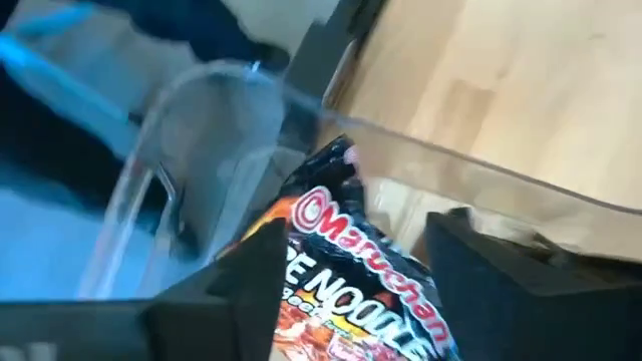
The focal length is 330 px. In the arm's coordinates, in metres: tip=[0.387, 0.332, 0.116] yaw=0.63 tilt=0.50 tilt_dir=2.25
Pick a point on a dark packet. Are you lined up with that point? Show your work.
Dark packet: pixel (345, 291)
Spot straight below the gripper: (345, 235)
Error right in the image: about 0.000 m
Error up in the image: about -0.025 m
Image right, in the arm's axes = (cos(yaw), sin(yaw)) = (cos(0.63), sin(0.63)) = (0.808, 0.589)
Image up, in the arm's axes = (-sin(yaw), cos(yaw)) = (-0.589, 0.808)
Move = error right * image right + error up * image up = 0.000 * (0.808, 0.589) + (-0.025) * (-0.589, 0.808) = (0.015, -0.020) m
New position = tip + move = (0.387, 0.332) + (0.015, -0.020) = (0.402, 0.312) m
Length of the move = sqrt(0.015^2 + (-0.020)^2) = 0.025 m
Lined up (within 0.02 m)? 0.025 >= 0.02, so no
